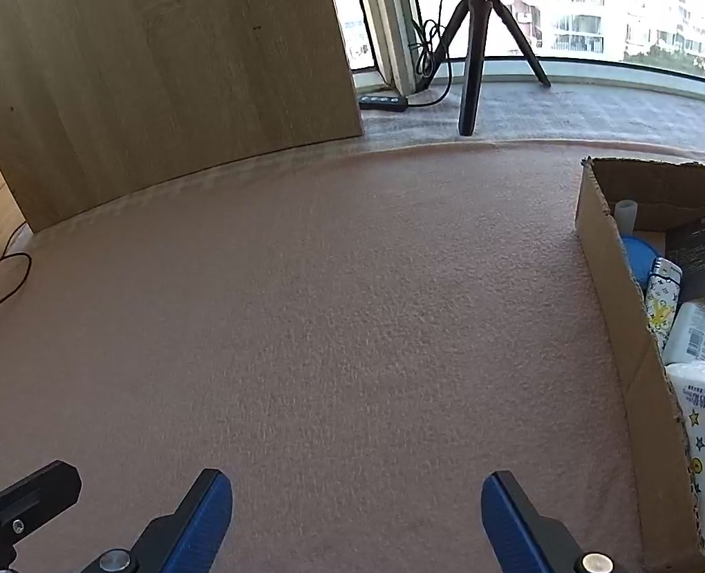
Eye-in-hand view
Tell me the distance from the camera to the spot at pixel [29, 526]. No need to be exact.
Answer: 10cm.
Along the viewing direction, how far away is the spot at pixel [451, 384]? No need to be exact.
Answer: 24cm.
What is the true 3D distance from the spot at pixel [547, 381] to the spot at pixel [332, 260]? No need to be exact.
Answer: 18cm.
I want the depth gap: how far behind the spot at pixel [347, 452] is the spot at pixel [332, 260]? No need to be exact.
Answer: 11cm.
How far away from the viewer does the spot at pixel [578, 442] sit? No need to be exact.
Answer: 20cm.
Depth-wise, which is further back, the spot at pixel [547, 381] or the spot at pixel [611, 69]?
Answer: The spot at pixel [611, 69].
Using depth, how far is the spot at pixel [29, 526] from the spot at pixel [347, 452]? No need to be exact.
Answer: 17cm.
